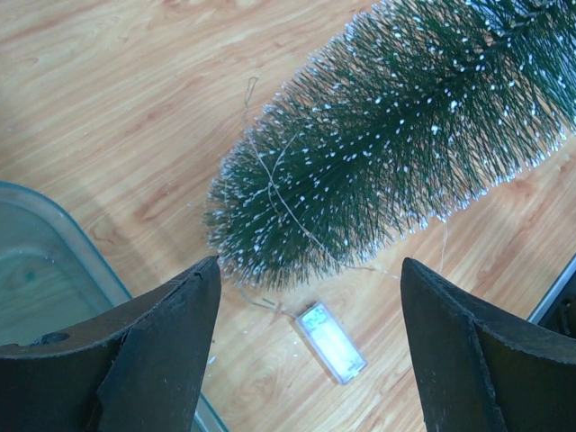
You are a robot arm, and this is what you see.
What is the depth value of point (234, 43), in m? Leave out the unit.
0.46
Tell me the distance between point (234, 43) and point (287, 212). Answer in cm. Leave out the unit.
32
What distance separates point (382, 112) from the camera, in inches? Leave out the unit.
7
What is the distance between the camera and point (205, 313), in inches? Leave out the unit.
5
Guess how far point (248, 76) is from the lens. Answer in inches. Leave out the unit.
18
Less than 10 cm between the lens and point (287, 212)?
No
